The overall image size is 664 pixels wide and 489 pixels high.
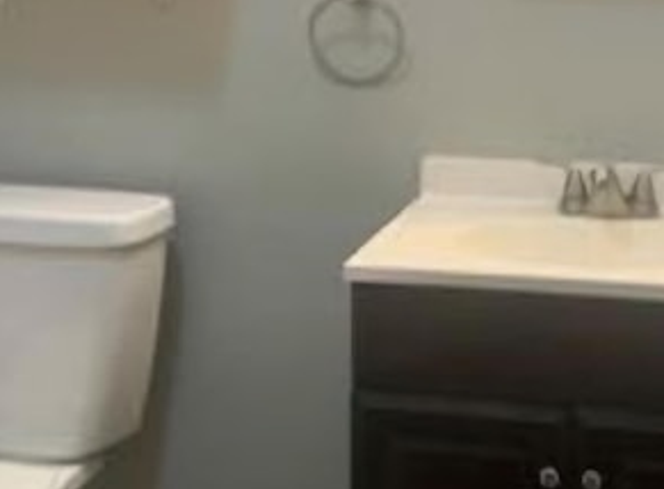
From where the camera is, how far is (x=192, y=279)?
97.8 inches

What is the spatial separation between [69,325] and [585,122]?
35.3 inches

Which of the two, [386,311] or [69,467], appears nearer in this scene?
[386,311]

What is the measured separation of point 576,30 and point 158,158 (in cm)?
75

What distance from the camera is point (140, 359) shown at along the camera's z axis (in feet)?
7.87

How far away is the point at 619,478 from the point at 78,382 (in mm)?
917

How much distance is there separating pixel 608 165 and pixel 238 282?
26.5 inches

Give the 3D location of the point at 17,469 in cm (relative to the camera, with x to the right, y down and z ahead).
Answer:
(-51, 37, 235)

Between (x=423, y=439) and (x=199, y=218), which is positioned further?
(x=199, y=218)

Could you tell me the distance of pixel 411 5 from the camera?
2298 millimetres

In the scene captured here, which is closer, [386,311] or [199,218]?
[386,311]

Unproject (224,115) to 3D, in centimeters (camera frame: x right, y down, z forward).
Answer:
(-18, -22, 242)

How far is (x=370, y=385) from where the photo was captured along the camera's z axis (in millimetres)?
1989

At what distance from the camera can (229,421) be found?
253cm

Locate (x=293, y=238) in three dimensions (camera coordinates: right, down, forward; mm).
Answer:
(-66, -10, 2427)

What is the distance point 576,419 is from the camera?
6.27 feet

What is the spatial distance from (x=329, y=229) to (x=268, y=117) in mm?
217

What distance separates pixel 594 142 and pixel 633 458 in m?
0.58

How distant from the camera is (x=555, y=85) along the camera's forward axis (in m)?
2.26

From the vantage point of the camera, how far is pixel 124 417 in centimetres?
242

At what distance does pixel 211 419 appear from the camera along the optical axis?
254 cm
